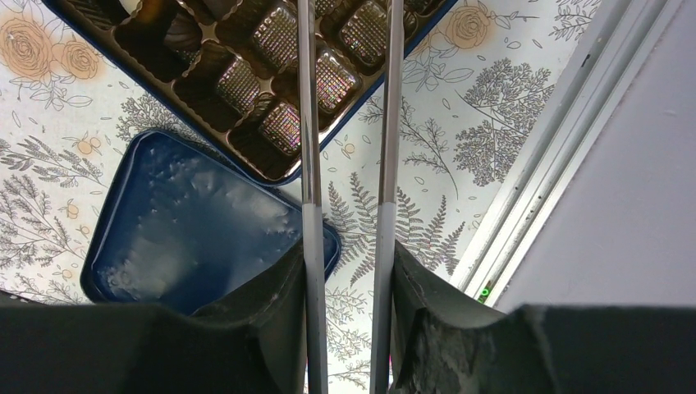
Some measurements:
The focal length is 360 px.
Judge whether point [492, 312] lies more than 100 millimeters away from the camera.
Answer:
no
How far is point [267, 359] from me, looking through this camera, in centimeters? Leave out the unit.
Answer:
7.0
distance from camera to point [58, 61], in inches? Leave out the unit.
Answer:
10.3
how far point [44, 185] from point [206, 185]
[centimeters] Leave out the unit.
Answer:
14.4
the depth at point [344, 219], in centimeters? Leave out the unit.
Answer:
28.8
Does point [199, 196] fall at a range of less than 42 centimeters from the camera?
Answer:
yes
